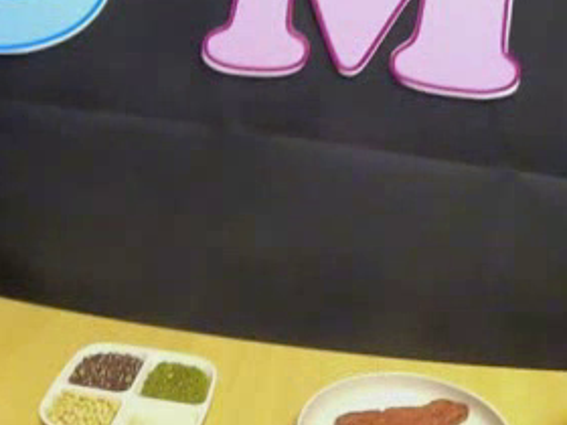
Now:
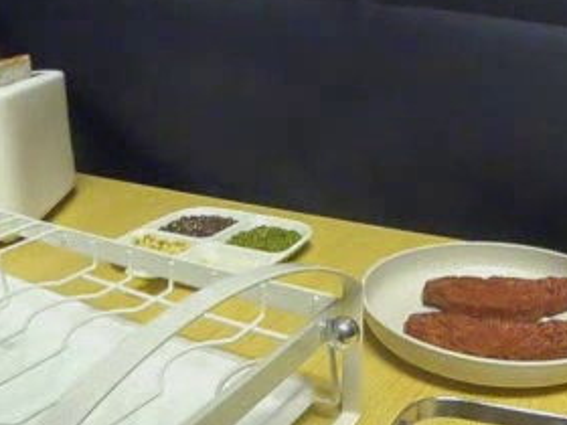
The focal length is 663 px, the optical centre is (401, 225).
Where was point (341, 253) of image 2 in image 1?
[261, 400]
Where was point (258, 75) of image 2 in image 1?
[120, 193]
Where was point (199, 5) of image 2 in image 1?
[54, 116]
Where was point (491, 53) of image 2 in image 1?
[351, 180]
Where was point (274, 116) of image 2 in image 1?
[138, 232]
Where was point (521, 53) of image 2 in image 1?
[379, 180]
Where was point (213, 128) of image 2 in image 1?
[74, 241]
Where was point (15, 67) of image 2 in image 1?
out of view
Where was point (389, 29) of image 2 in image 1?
[255, 154]
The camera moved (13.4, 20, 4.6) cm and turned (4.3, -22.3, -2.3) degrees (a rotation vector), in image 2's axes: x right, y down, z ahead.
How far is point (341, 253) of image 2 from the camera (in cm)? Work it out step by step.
Same point in image 1: (261, 400)
Lens distortion: too large to triangulate
Depth ≈ 56.9 cm
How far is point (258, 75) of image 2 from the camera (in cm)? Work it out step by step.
Same point in image 1: (120, 193)
Lens distortion: too large to triangulate
Depth ≈ 71.2 cm
